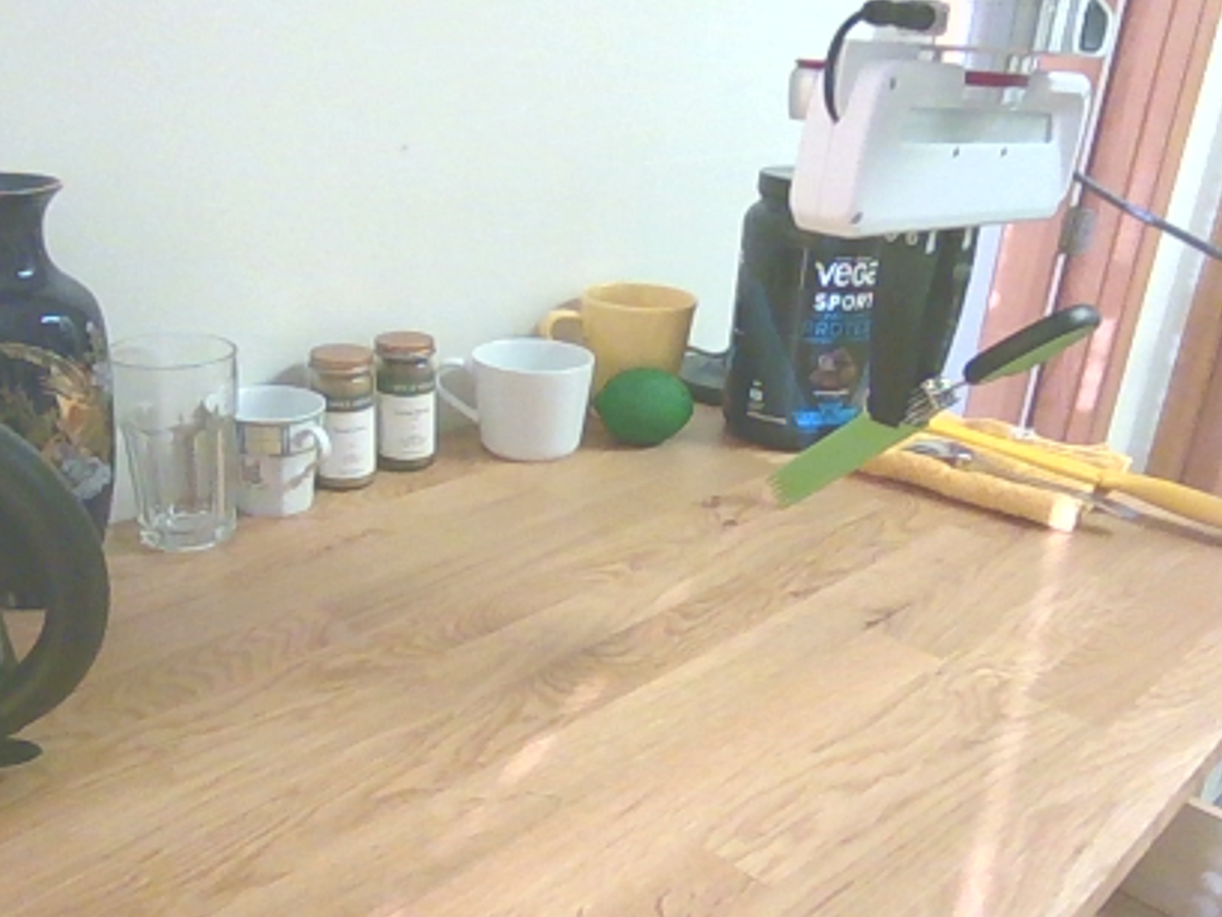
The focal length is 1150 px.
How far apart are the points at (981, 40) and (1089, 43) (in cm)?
8.4
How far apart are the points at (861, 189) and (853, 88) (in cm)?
4.2
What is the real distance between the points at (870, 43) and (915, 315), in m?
0.137
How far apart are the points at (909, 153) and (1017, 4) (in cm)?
7.4
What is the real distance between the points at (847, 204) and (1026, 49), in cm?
10.7
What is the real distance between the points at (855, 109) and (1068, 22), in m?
0.114
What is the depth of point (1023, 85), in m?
0.528
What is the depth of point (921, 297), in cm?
57.0
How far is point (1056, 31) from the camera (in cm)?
50.9
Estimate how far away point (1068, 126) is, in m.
0.592
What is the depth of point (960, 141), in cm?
53.5
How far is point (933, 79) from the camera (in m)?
0.505
